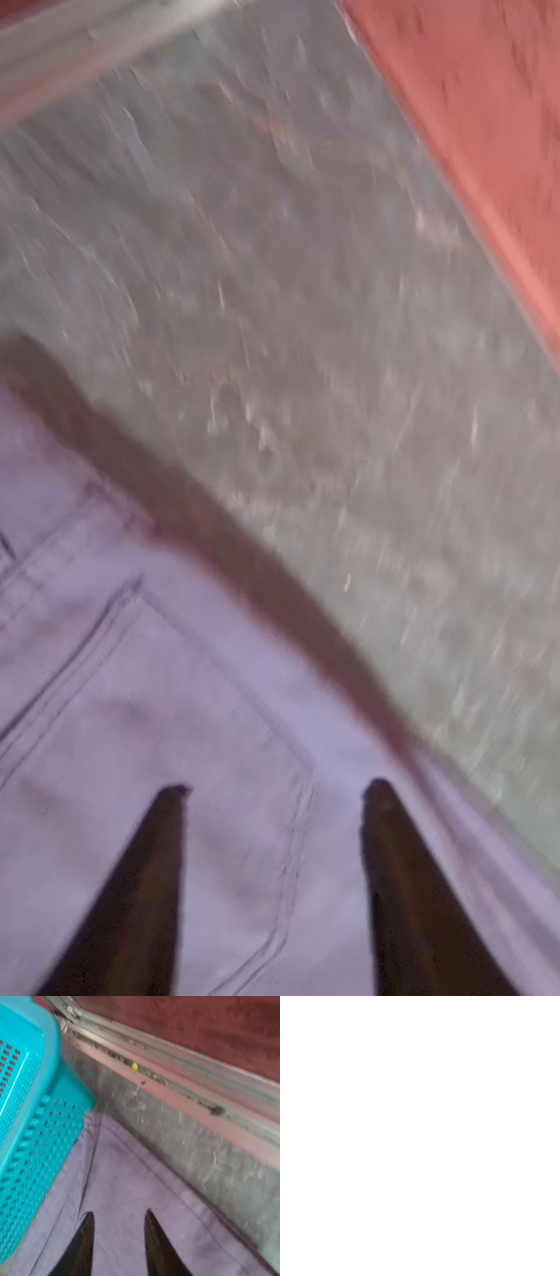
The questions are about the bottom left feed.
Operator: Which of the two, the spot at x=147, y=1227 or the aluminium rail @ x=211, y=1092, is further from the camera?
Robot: the aluminium rail @ x=211, y=1092
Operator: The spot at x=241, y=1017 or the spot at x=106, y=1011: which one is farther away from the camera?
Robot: the spot at x=106, y=1011
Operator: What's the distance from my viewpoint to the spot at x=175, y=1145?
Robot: 16.9 centimeters
